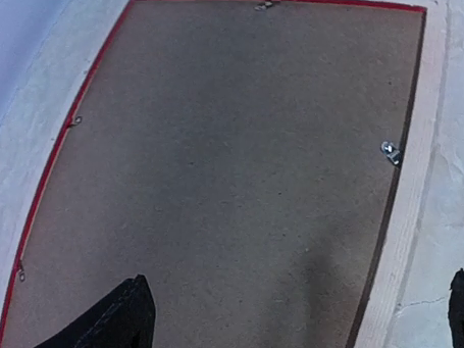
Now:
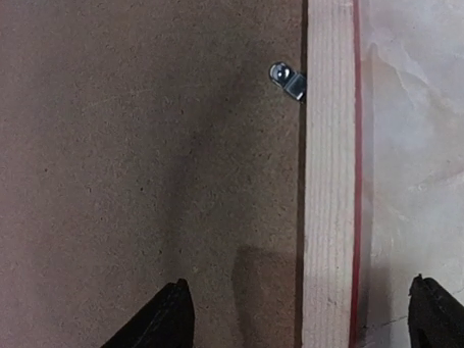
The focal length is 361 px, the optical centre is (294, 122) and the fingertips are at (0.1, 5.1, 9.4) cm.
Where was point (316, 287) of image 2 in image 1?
[386, 265]
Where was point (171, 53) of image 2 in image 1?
[318, 116]
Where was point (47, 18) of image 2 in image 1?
[206, 52]
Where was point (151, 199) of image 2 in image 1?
[285, 201]
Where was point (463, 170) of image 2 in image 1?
out of view
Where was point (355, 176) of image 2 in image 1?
[418, 212]
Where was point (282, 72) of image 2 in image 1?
[388, 147]
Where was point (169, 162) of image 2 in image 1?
[304, 181]
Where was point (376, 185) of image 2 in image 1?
[424, 222]
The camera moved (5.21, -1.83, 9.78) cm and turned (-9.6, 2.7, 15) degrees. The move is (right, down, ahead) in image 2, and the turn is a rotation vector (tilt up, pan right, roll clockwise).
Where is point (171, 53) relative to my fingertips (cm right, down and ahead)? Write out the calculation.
Match in image 1: (318, 116)
Lens distortion: small
Corrected for the turn = (318, 116) rotated by (9.6, -2.7, -15) degrees = (291, 52)
Shift in x = 291 − 171 = 120 px
Pixels from centre = 291 − 294 = -3 px
Depth = (focal length × move right − pixels from centre × move ahead) / shift = (361 × 5.21 − (-3) × 9.78) / 120 = (1880.81 − (-29.34)) / 120 = 1910.15 / 120 = 15.9 cm
Right of the camera ≈ -5.7 cm
Down from the camera ≈ -3.2 cm
Offset = (right, down, depth) − fingertips = (-5.7, -3.2, 15.9) − (0.1, 5.1, 9.4) = (-5.8, -8.3, 6.5) cm
If I closed now, would that point be between the fingertips? no
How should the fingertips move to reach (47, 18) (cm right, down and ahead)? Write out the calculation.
Match in image 1: (206, 52)
Lens distortion: too large to triangulate
Estimated depth ≈ 18.9 cm
Right of the camera ≈ -16.0 cm
Down from the camera ≈ -6.7 cm
Offset = (right, down, depth) − fingertips = (-16.0, -6.7, 18.9) − (0.1, 5.1, 9.4) = (-16.1, -11.8, 9.5) cm
If I closed now, would that point be between the fingertips? no
